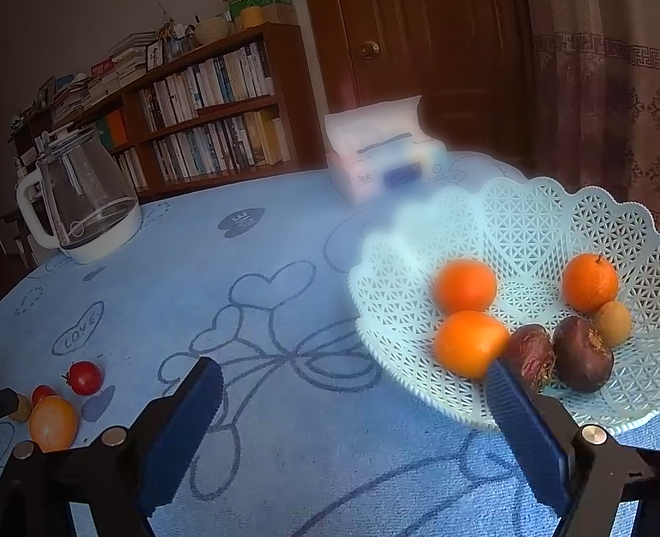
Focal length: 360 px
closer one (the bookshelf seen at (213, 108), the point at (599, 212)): point at (599, 212)
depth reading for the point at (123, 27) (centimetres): 131.1
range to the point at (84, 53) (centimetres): 147.6
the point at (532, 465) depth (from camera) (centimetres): 6.9
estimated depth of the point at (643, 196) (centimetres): 61.0
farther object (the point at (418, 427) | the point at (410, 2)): point at (410, 2)
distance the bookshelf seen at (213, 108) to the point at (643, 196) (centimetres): 148.4
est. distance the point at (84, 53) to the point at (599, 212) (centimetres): 242.3
